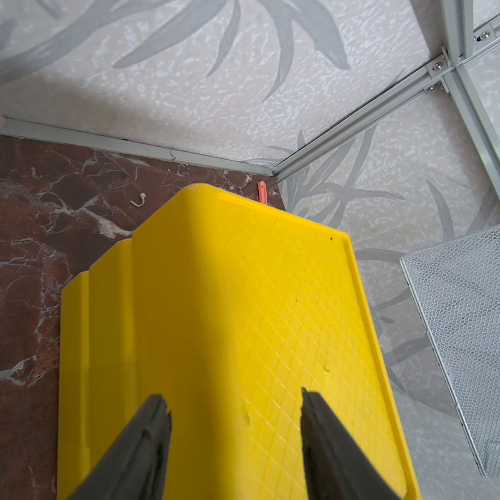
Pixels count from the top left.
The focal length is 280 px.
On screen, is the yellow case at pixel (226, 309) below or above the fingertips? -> above
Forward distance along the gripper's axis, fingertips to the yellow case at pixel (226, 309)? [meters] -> 0.038
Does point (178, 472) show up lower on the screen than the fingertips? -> yes
